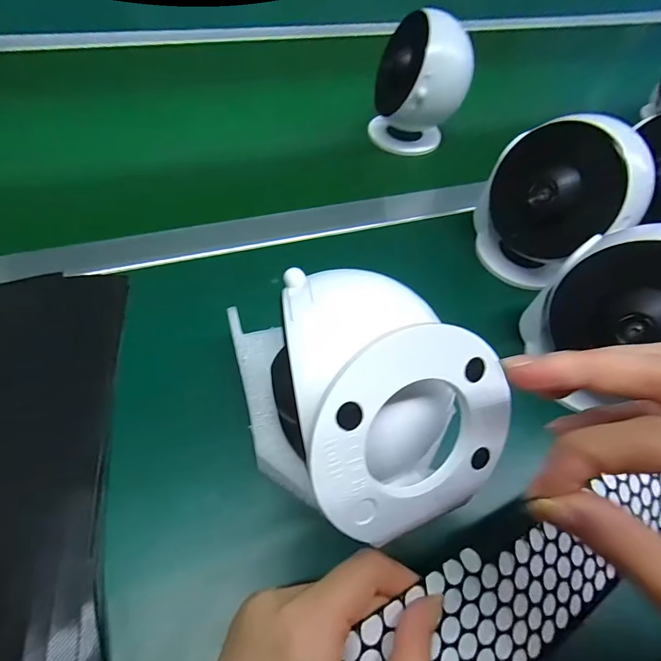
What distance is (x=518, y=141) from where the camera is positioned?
0.307m

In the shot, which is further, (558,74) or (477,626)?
(558,74)

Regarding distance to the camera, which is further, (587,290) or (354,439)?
(587,290)

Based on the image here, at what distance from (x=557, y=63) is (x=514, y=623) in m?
1.796

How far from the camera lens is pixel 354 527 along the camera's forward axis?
0.473ft

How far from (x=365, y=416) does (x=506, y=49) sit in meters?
1.906

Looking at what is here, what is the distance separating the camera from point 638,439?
103mm

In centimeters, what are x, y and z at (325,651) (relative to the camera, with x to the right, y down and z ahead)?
(-0.2, 10.4, 12.9)

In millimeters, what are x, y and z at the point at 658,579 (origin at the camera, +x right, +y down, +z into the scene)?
(82, 63, 100)

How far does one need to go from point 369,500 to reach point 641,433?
86 millimetres

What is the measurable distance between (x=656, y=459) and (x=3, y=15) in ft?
3.264

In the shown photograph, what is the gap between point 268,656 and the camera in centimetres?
12.8

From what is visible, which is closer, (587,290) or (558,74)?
(587,290)

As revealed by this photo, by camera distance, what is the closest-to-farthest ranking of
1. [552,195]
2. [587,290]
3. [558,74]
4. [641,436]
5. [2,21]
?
1. [641,436]
2. [587,290]
3. [552,195]
4. [2,21]
5. [558,74]

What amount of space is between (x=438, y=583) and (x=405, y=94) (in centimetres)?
41.4

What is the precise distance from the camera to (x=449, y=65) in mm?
385

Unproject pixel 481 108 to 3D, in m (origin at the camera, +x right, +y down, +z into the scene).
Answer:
(0.650, -0.959, 1.693)

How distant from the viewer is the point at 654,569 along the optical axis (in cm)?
10.0

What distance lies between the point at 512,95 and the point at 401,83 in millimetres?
1487

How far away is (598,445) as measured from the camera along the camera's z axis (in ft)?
0.353

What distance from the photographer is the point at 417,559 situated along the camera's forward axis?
172mm

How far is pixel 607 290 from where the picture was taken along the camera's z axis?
232 millimetres

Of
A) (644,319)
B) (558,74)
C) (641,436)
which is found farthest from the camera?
(558,74)
